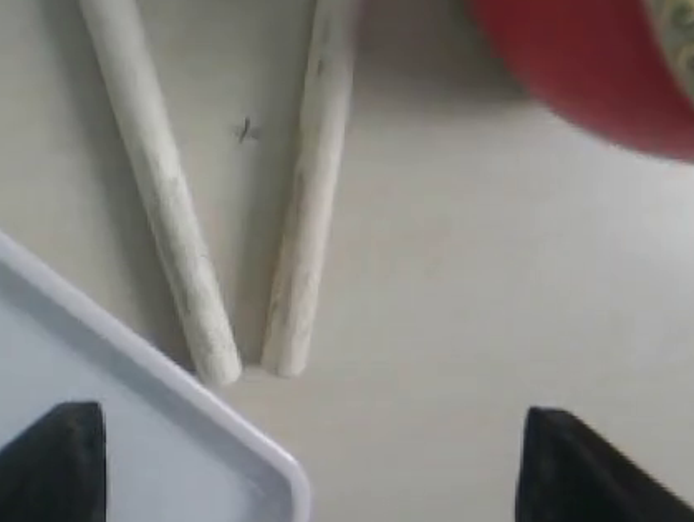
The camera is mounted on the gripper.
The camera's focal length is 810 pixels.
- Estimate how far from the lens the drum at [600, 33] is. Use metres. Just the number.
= 0.195
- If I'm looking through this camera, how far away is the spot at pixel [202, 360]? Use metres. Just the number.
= 0.261
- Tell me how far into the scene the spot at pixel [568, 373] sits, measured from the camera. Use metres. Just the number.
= 0.324
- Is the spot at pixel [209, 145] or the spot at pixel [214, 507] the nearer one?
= spot at pixel [209, 145]
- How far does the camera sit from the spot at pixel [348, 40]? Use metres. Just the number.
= 0.249
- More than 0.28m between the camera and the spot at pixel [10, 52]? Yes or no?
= No
